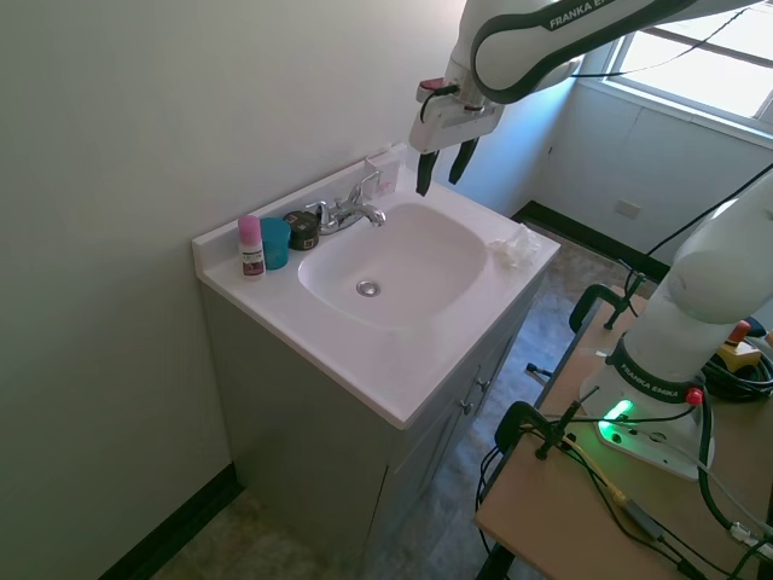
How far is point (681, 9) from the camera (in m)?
0.480
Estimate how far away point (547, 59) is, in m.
0.546
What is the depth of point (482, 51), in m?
0.579
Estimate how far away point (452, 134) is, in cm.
75.9
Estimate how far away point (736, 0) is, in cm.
48.0
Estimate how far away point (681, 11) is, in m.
0.484
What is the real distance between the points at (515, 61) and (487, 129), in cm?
26.6
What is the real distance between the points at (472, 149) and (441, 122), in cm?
14.7
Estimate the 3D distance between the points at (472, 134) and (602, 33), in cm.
30.4
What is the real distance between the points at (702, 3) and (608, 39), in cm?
8.7
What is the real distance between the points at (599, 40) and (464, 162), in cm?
35.5
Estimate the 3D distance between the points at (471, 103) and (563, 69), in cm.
14.3
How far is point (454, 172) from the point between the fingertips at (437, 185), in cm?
4.4
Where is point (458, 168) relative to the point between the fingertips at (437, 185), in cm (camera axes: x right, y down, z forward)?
3.8, -3.2, 0.3
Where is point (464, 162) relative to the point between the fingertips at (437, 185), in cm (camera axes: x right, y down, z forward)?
4.7, -3.9, -1.1
